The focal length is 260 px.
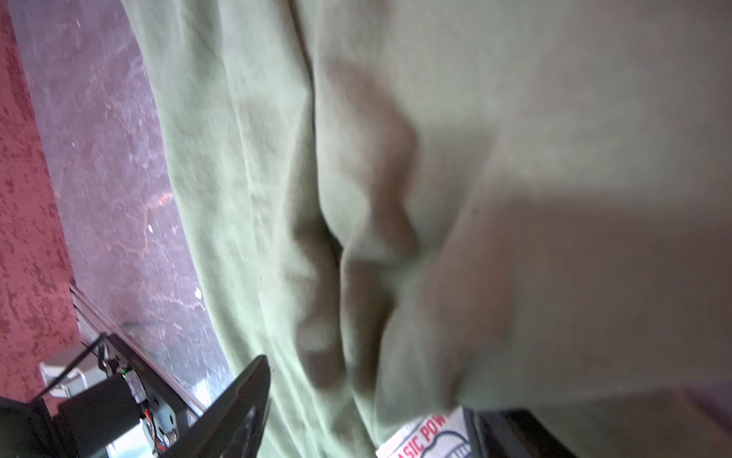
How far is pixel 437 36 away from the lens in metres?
0.074

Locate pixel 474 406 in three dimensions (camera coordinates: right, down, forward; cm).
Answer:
(3.6, 5.4, 8.1)

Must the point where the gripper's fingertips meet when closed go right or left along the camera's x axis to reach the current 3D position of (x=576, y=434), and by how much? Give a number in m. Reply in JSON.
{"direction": "right", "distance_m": 0.066}

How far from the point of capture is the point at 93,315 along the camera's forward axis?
41.8 cm

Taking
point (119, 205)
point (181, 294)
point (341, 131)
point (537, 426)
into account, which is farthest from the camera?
point (119, 205)

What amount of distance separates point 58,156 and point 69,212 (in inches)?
2.98

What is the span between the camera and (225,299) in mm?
167

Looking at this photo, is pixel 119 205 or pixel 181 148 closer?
pixel 181 148

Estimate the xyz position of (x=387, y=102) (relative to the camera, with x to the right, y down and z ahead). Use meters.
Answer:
(0.008, -0.036, 0.083)

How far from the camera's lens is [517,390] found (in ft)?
0.237

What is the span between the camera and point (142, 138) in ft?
0.674

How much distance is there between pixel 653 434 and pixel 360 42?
5.24 inches

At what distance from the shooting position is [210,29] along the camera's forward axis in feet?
0.402

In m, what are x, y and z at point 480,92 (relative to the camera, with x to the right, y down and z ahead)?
(0.034, -0.034, 0.073)

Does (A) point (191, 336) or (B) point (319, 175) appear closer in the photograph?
(B) point (319, 175)

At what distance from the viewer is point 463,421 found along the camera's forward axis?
0.096m

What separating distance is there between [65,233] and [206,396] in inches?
16.20

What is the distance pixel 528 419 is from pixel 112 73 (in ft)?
1.096

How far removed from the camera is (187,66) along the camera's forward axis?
0.446ft

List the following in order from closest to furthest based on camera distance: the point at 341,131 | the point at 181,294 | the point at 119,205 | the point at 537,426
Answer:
1. the point at 537,426
2. the point at 341,131
3. the point at 181,294
4. the point at 119,205

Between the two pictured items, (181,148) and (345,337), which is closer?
(345,337)

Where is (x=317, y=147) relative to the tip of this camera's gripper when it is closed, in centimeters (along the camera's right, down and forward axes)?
(-1.5, -7.7, 0.1)

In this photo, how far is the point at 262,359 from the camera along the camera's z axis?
0.295ft

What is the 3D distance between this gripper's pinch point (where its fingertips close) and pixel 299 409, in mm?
68

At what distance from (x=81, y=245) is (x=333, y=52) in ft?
1.644

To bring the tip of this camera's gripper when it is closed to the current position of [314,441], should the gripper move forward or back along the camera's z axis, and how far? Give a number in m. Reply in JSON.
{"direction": "forward", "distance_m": 0.041}
